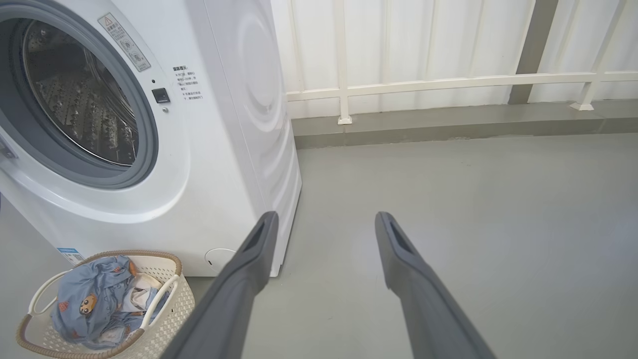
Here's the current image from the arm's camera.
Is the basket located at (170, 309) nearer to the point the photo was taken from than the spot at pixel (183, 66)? No
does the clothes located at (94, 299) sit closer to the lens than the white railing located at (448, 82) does Yes
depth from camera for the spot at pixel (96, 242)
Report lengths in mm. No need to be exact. 563
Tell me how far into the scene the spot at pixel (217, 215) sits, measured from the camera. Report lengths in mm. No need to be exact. 476
